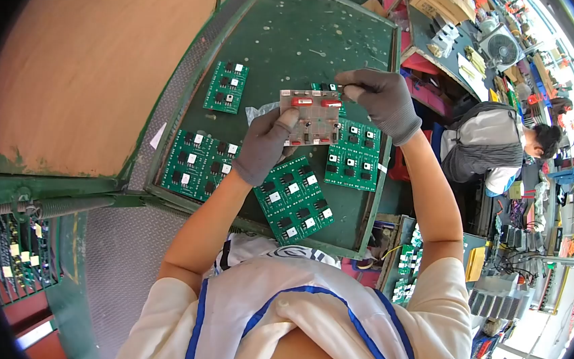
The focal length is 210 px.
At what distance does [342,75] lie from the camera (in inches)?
10.19

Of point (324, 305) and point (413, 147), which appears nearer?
point (324, 305)

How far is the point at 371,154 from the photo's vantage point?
1.575 ft

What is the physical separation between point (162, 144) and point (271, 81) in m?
0.304

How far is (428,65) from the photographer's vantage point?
1.108 m

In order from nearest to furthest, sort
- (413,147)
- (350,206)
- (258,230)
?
(413,147)
(258,230)
(350,206)

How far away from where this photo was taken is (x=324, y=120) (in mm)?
298

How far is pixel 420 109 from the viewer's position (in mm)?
1252

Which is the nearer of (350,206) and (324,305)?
(324,305)

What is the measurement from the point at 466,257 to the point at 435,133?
0.748 metres

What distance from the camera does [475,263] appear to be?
692 millimetres

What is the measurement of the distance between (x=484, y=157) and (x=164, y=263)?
1.253 metres

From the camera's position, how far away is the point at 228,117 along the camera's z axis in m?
0.456

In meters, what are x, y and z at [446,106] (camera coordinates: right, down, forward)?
(1.189, -0.553, 1.169)

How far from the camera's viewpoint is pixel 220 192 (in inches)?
11.57

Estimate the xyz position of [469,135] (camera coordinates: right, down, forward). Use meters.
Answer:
(0.946, -0.234, 0.765)

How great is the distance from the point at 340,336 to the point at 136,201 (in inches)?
18.65

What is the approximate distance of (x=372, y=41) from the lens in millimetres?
546

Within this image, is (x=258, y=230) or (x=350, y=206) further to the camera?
(x=350, y=206)

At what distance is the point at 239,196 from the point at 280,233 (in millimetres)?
154

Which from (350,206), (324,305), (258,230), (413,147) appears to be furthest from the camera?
(350,206)

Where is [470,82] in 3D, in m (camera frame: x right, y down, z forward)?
(1.170, -0.629, 0.843)

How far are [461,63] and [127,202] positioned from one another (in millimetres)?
1867
